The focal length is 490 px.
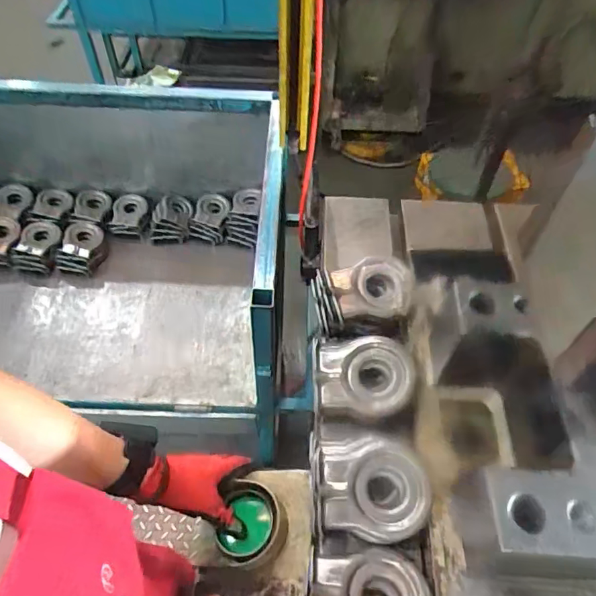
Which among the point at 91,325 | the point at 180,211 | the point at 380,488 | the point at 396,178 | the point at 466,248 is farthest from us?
the point at 396,178

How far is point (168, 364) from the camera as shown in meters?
1.13

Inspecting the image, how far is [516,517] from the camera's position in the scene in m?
0.35

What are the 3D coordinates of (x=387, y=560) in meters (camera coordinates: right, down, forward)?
(0.093, 0.272, 0.510)

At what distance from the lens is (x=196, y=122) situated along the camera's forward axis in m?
1.09

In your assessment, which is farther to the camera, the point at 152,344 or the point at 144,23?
the point at 144,23

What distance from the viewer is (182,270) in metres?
1.23

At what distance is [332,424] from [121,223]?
848 millimetres

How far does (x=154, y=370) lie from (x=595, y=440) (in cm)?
92.3

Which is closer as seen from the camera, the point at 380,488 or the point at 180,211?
the point at 380,488

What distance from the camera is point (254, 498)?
0.57 metres

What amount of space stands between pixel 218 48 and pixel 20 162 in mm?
1254

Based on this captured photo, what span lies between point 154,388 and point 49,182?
1.941ft

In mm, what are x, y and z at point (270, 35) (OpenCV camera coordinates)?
(-94, -882, 1653)

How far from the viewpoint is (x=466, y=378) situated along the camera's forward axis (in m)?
0.52

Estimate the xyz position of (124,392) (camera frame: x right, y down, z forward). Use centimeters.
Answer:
(-38.1, 20.9, 107.9)

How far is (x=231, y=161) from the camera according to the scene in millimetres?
1182

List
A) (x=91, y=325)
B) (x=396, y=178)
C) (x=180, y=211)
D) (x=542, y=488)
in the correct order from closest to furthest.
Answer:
(x=542, y=488) → (x=91, y=325) → (x=180, y=211) → (x=396, y=178)

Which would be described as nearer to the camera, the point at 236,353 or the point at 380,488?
the point at 380,488

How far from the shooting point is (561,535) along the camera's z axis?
347 mm

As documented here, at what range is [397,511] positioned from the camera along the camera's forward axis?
1.649 ft

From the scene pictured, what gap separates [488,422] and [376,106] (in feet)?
6.55

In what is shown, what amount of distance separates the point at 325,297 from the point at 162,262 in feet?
2.27
